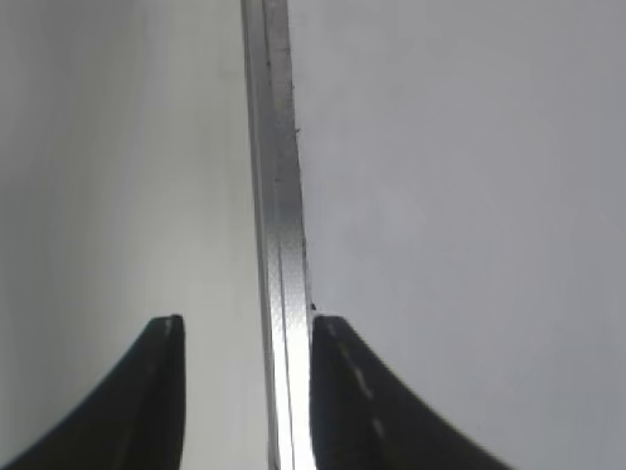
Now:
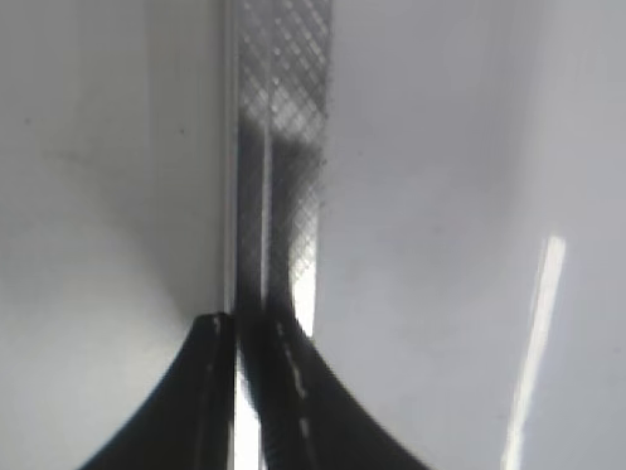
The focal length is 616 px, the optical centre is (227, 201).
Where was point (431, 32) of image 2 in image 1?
out of view
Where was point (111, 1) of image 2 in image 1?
out of view
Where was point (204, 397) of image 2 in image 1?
on the gripper
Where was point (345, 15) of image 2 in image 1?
out of view
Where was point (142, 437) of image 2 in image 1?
on the gripper
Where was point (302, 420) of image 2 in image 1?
on the gripper
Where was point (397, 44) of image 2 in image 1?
out of view
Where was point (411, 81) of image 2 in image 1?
out of view
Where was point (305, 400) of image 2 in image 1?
on the gripper
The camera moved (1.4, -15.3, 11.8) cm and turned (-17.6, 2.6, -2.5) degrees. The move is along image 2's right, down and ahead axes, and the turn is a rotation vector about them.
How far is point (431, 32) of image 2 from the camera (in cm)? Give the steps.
Match in image 1: out of view, so can't triangulate
Depth by eye ~ 10.2 cm
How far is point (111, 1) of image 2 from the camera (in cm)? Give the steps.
Match in image 1: out of view, so can't triangulate
Depth by eye ~ 9.6 cm
